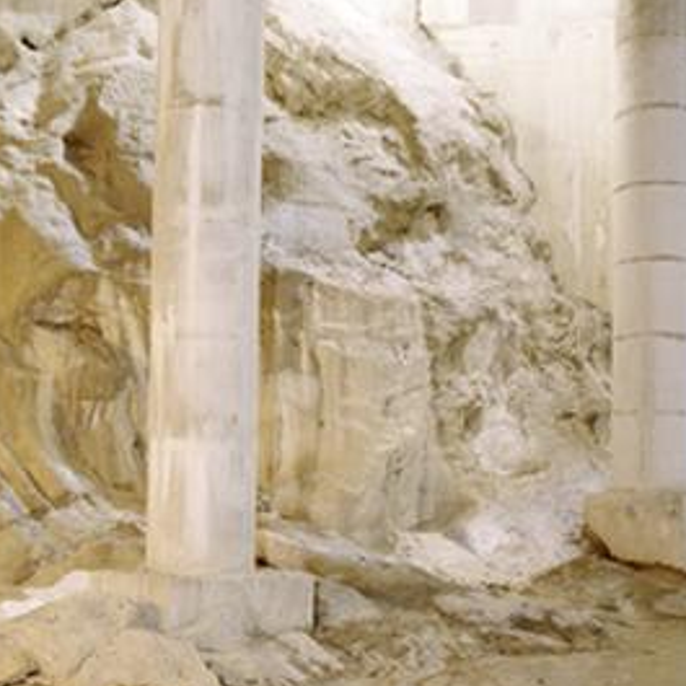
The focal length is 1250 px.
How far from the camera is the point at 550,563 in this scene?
1296 centimetres

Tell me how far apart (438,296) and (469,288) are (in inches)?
29.1

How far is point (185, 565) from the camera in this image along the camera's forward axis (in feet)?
29.1

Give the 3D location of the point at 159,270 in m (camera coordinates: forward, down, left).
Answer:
(9.33, -0.51, 1.32)

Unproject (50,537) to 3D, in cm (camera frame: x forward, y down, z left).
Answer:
(1058, 163, 242)

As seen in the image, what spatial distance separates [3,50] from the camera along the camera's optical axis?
13.1m

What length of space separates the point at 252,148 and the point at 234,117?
0.85 ft

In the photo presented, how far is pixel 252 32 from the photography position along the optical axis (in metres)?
9.57

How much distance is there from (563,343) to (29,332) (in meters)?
7.29

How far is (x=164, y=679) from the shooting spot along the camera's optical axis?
23.8 feet

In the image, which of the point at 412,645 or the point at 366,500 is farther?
the point at 366,500

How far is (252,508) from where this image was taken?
9.17 metres

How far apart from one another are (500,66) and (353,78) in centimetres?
335

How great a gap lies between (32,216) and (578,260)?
7959mm

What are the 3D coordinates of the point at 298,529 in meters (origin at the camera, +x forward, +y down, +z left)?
(11.69, 1.75, 0.41)

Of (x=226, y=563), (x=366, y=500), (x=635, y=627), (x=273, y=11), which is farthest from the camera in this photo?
(x=273, y=11)

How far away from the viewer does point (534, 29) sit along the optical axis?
58.9 ft

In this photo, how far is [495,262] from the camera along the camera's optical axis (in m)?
16.0

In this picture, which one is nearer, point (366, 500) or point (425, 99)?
point (366, 500)

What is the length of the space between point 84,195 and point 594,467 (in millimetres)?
6830

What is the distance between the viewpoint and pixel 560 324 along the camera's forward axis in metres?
16.3

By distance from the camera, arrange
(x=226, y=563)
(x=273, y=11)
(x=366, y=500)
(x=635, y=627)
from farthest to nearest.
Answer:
(x=273, y=11) > (x=366, y=500) > (x=635, y=627) > (x=226, y=563)

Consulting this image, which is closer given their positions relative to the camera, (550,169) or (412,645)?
(412,645)
